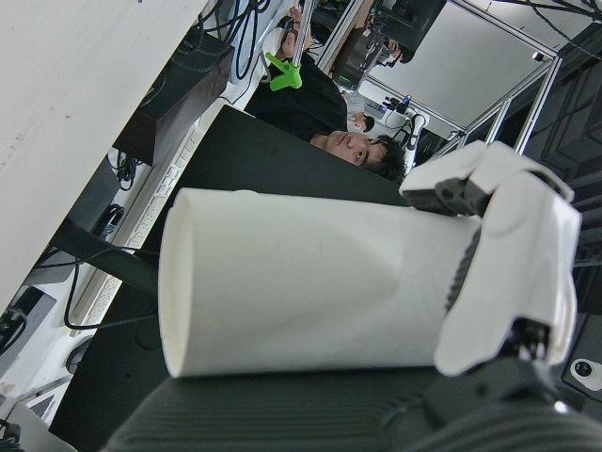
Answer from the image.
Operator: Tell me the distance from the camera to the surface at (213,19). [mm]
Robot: around 661 millimeters
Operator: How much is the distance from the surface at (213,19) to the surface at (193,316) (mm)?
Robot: around 668 millimeters
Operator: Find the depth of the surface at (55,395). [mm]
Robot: around 867 millimeters
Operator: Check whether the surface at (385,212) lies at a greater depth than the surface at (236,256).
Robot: yes
